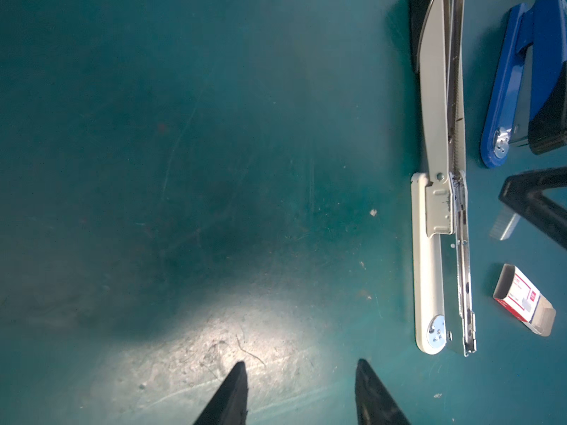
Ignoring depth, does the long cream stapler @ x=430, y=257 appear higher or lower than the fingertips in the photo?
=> In the photo, the long cream stapler @ x=430, y=257 appears higher than the fingertips.
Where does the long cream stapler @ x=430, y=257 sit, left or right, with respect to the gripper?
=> Pretty sure it's right.
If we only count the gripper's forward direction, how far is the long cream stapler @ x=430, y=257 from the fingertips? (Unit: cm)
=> Roughly 11 centimeters.
